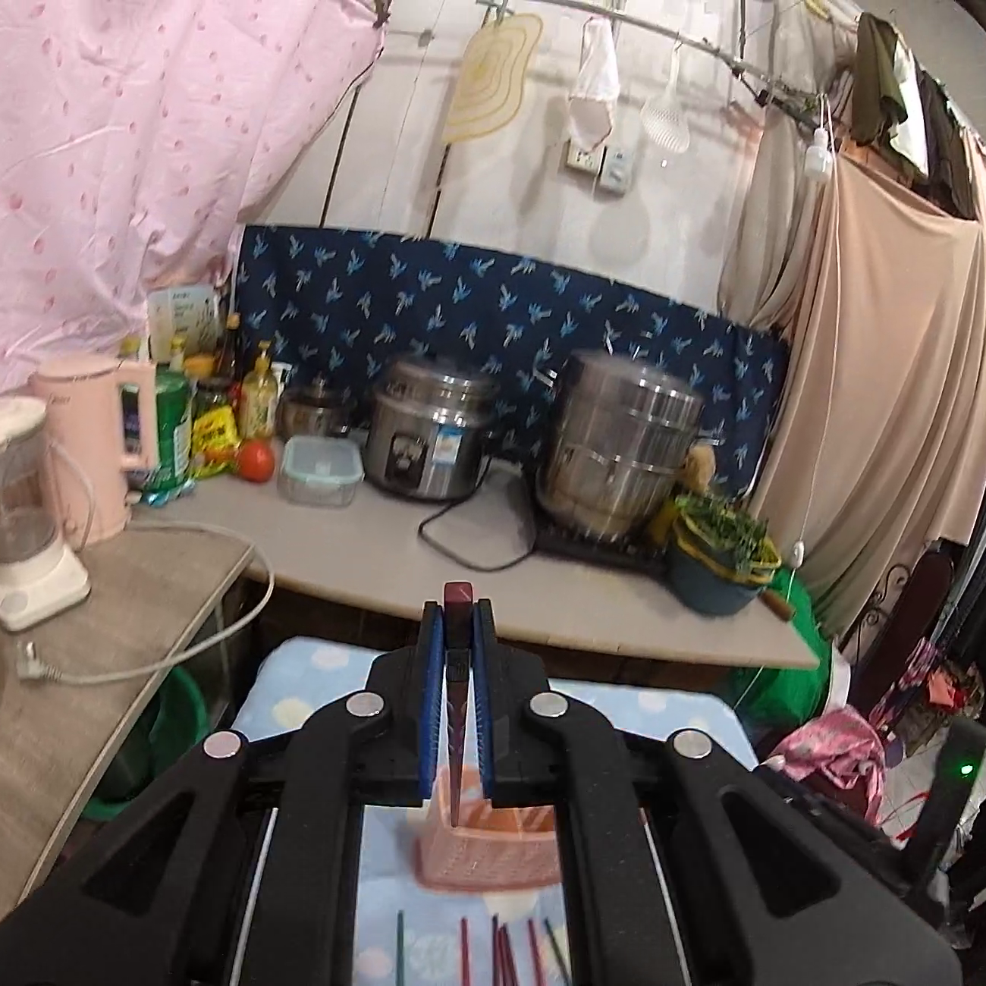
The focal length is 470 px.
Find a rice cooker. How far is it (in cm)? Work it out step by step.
Pixel: (430, 429)
Opposite edges: (414, 499), (441, 363)
Size in the image = √((441 − 414)² + (499 − 363)²) = 139 px
True size ≈ 26.4 cm
Depth = focal length × true size / size in the image = 470 × 26.4 / 139 = 89.3 cm
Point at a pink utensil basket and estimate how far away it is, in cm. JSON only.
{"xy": [494, 850], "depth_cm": 26.8}
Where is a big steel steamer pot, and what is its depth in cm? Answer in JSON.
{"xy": [623, 448], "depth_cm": 76.2}
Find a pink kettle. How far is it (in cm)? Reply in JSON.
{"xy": [100, 448], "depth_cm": 48.6}
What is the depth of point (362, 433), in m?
1.116
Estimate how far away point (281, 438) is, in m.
1.022
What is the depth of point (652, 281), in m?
1.080
